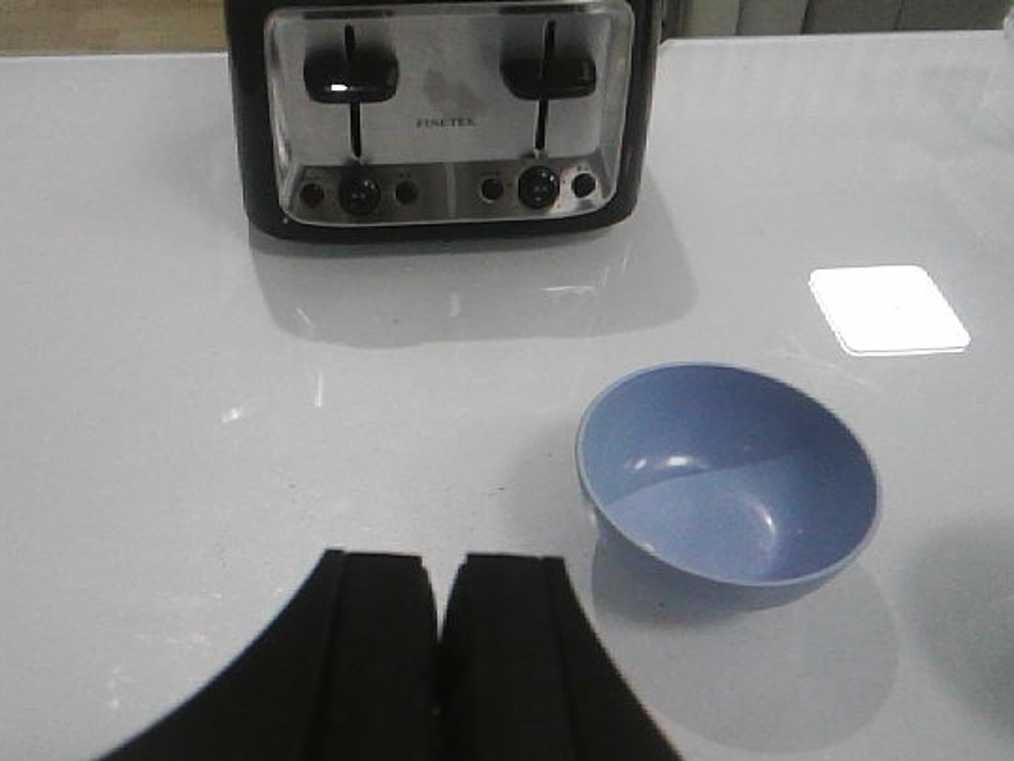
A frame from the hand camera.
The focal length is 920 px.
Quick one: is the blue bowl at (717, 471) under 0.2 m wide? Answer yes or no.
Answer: Yes
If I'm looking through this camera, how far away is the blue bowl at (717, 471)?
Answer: About 47.9 cm
